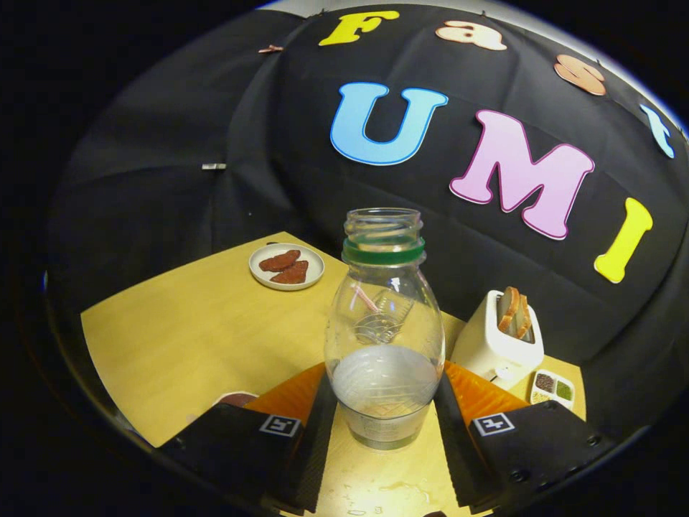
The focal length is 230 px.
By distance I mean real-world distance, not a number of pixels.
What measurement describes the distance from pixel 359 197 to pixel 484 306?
19.31 inches

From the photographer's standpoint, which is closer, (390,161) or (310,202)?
(390,161)

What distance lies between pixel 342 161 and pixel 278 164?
0.985 feet

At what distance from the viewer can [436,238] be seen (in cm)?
60.6

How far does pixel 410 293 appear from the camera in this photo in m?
0.09

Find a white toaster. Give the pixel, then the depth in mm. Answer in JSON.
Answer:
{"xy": [497, 342], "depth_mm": 265}

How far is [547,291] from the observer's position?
48.3 centimetres

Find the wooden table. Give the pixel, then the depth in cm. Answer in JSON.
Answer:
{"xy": [195, 338], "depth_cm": 35.5}

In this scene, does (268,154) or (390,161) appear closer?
(390,161)

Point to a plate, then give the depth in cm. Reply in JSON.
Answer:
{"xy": [286, 266], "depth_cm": 62.1}

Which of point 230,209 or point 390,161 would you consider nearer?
point 390,161

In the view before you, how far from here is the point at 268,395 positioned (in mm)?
96

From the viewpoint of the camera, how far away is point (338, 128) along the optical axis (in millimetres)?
636

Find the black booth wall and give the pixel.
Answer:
(208, 108)

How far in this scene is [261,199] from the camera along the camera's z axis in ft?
3.05

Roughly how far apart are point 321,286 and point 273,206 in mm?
497

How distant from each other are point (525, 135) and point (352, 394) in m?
0.70

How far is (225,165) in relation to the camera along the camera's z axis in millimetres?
963

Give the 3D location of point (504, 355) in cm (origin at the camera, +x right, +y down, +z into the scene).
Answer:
(21.9, 15.9, 24.8)

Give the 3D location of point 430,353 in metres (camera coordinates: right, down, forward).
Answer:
(0.036, 0.048, 0.090)

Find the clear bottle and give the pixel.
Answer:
(385,331)

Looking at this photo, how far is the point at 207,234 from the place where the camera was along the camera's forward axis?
40.70 inches
